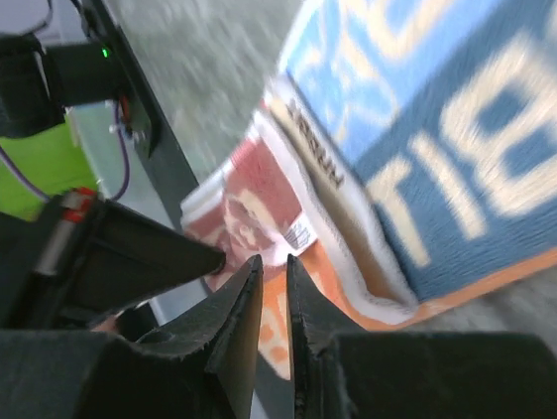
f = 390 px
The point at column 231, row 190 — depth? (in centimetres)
23.6 cm

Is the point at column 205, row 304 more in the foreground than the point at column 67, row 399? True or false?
false

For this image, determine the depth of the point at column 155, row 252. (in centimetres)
23.5 cm

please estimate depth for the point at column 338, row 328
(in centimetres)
8.0 cm

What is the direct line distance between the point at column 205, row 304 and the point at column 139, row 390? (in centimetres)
5.7 cm

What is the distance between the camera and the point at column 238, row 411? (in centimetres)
8.9 cm

